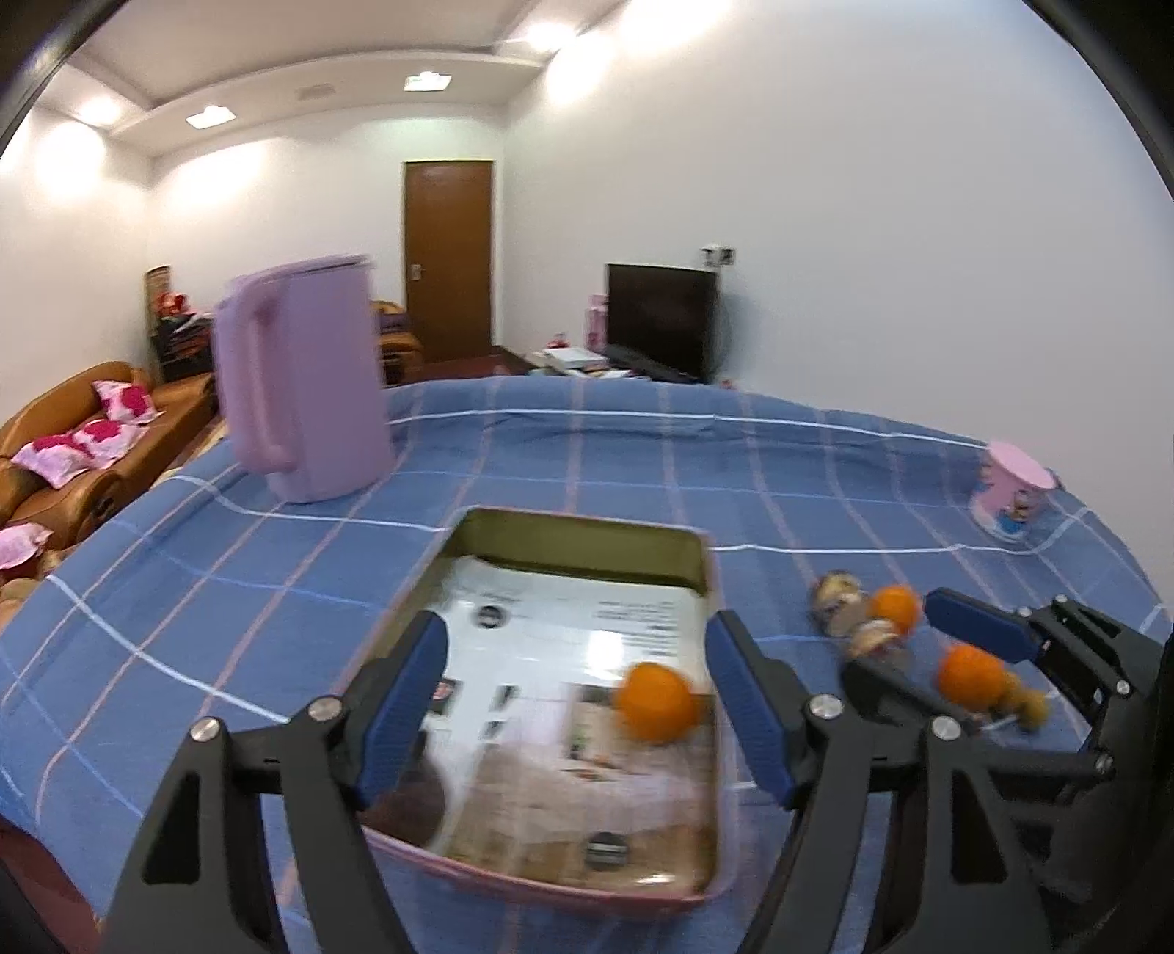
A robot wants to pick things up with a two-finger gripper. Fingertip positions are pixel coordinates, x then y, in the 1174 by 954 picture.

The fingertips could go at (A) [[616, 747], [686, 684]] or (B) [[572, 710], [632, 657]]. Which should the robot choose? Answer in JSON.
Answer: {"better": "A", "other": "slips"}

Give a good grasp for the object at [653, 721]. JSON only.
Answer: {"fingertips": [[574, 736], [696, 667]]}

